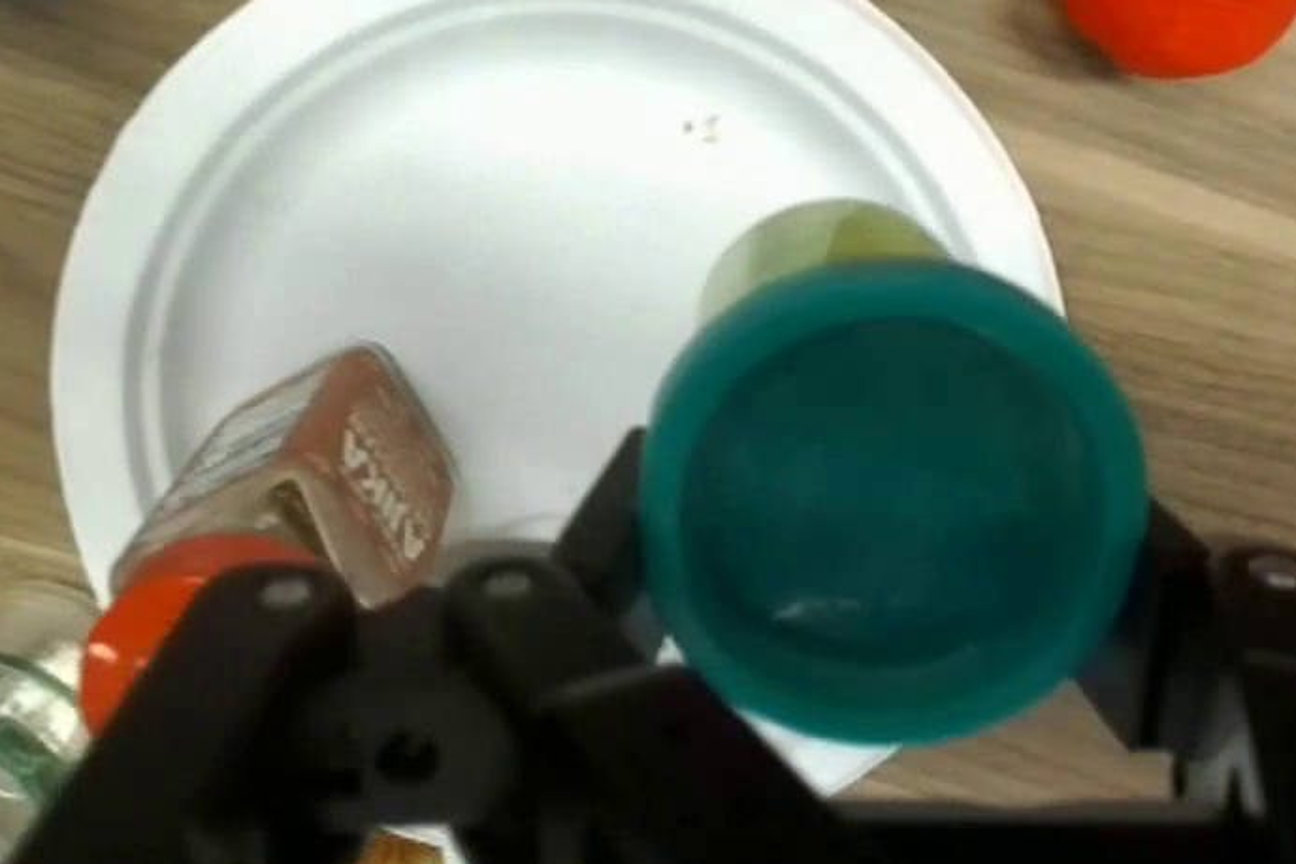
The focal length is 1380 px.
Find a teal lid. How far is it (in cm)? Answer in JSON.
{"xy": [891, 492], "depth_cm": 15.2}
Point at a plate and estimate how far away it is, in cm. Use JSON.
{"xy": [447, 162], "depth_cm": 30.1}
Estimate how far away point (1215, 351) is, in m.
0.308
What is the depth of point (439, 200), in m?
0.303
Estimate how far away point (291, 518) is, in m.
0.234
